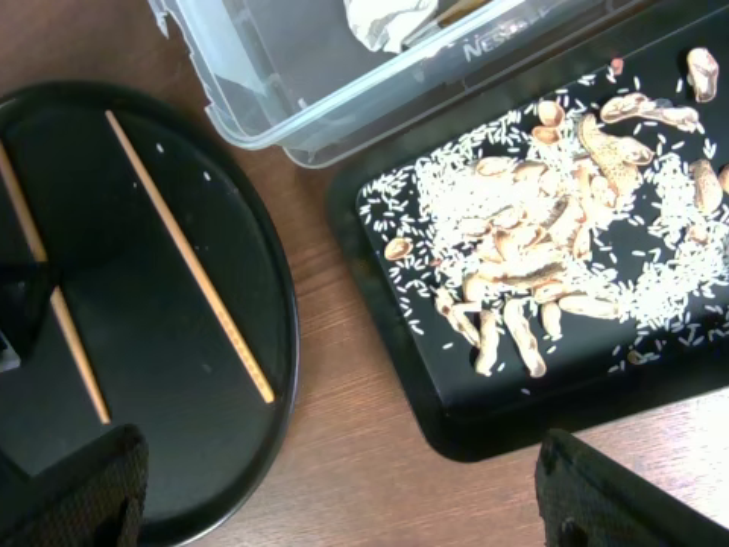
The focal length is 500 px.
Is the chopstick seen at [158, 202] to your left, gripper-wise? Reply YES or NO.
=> YES
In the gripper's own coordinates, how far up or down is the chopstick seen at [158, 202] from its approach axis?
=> Down 3.1 cm
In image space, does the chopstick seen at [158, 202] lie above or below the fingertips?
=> Above
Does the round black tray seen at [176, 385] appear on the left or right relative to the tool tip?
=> Left
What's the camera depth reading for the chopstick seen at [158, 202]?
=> Around 35.5 cm
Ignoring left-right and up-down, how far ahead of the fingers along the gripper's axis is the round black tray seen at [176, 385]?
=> Around 23.0 cm
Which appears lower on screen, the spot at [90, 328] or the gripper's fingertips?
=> The gripper's fingertips
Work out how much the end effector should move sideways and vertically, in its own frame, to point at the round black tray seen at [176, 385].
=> Left 12.4 cm, then down 16.0 cm
